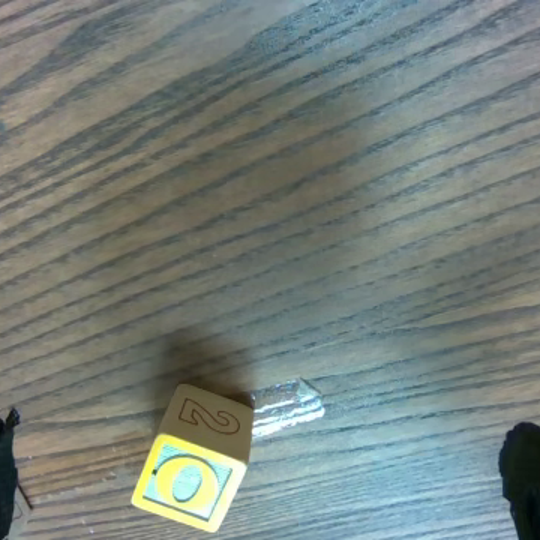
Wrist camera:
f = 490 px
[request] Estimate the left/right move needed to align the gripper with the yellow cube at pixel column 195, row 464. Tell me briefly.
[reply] For the yellow cube at pixel column 195, row 464: 2.3cm to the left.
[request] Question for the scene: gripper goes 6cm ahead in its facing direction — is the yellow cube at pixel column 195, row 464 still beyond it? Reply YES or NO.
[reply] NO
